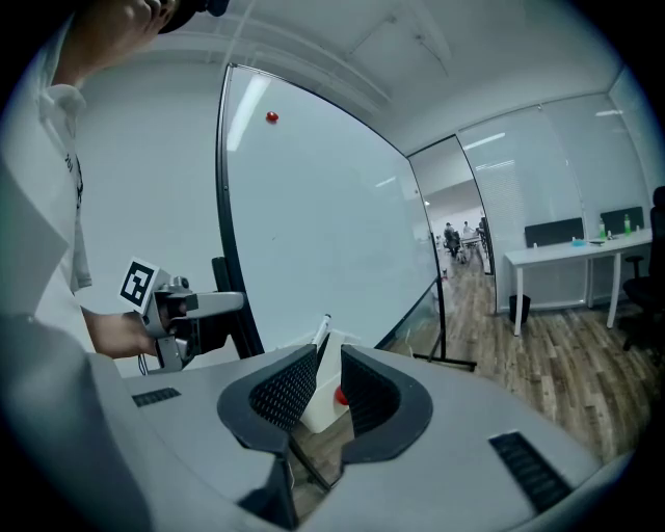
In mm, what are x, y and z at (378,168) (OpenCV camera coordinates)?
(209, -446, 632)

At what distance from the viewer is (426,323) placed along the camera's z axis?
1.821 m

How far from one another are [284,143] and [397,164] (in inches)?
30.54

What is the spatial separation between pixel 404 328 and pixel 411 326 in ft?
0.452

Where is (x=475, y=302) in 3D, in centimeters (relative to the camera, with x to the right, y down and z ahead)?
(206.9, 52.4, 178.6)

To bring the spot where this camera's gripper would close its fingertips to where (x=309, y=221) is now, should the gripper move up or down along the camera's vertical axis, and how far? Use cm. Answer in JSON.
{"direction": "up", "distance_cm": 15.8}

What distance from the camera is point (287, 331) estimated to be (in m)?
0.290

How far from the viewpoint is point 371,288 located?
18.92 inches

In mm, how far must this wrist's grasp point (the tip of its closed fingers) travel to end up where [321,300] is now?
249

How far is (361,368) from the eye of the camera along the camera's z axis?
0.077 meters

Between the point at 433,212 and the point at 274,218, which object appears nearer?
the point at 274,218

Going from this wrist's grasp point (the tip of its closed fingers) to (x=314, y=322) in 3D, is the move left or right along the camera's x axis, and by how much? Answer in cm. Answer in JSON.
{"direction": "left", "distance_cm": 3.4}

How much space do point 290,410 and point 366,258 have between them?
0.443 m

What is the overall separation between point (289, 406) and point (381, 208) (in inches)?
25.48

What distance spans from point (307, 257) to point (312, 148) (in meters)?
0.324

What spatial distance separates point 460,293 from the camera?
7.262 ft

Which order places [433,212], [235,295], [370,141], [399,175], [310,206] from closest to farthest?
[235,295], [310,206], [370,141], [399,175], [433,212]

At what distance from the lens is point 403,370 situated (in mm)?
68

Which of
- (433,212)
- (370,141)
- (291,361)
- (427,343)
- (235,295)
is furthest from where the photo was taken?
(433,212)

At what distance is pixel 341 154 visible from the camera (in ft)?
1.534

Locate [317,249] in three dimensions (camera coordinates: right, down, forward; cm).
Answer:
(-3.6, -3.9, 36.3)

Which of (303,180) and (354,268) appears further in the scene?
(354,268)

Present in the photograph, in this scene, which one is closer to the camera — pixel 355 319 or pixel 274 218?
pixel 274 218

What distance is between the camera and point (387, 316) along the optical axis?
0.521m

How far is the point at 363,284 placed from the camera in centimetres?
45.6

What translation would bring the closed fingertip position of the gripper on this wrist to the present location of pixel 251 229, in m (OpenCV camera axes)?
(-0.144, -0.124, 0.165)

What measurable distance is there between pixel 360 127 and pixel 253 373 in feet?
2.984
